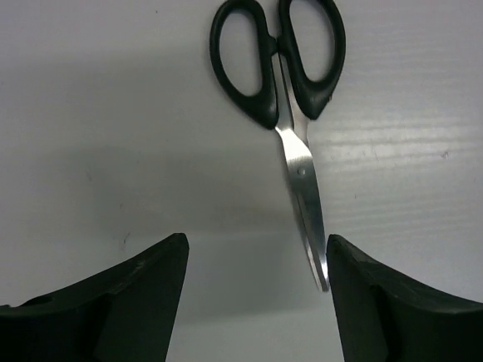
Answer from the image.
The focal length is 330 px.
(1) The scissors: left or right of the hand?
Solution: Right.
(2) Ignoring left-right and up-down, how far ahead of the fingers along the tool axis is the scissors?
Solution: 6.0 cm.
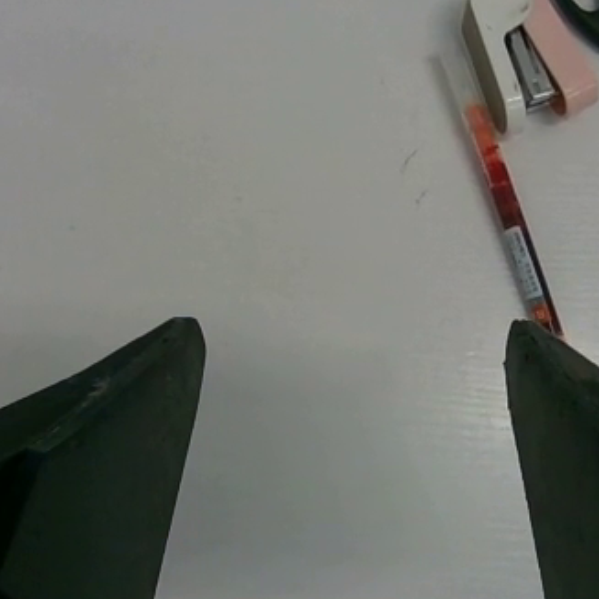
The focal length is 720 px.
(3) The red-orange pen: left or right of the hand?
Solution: Right.
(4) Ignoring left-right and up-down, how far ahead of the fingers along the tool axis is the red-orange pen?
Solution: 10.0 cm.
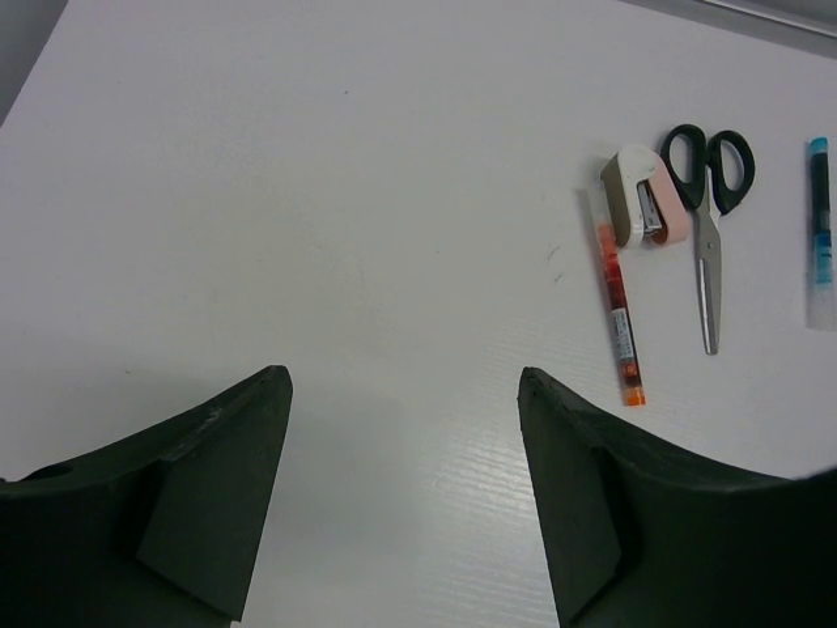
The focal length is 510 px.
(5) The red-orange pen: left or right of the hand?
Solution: Right.
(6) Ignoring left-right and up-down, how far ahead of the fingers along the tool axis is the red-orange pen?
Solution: 10.3 cm.
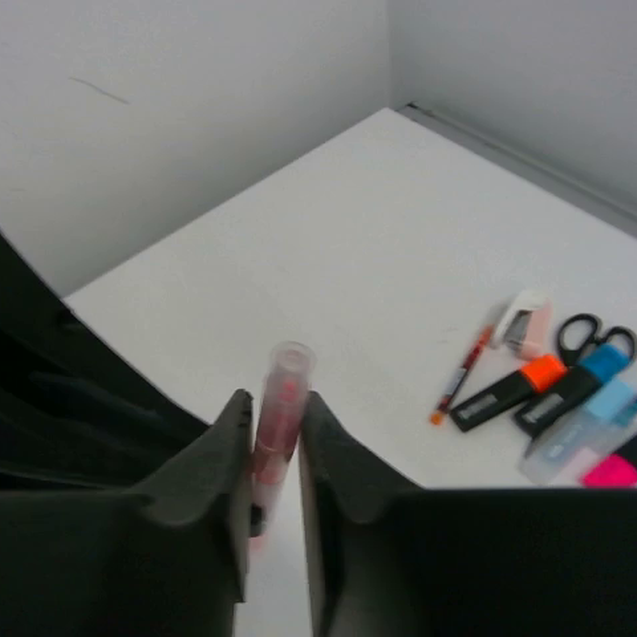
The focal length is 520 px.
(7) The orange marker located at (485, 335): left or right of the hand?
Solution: Right.
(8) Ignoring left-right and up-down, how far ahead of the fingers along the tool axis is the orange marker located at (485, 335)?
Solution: 23.4 cm.
